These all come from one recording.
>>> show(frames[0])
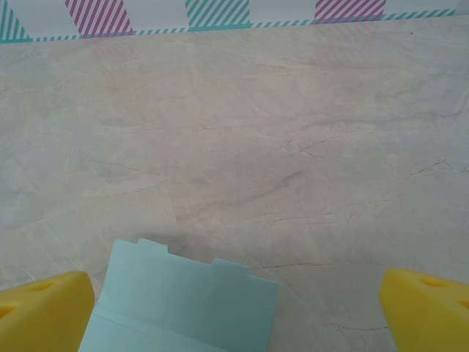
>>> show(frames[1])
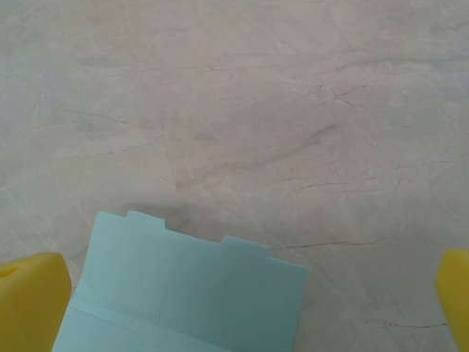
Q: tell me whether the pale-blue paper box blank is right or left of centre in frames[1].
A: left
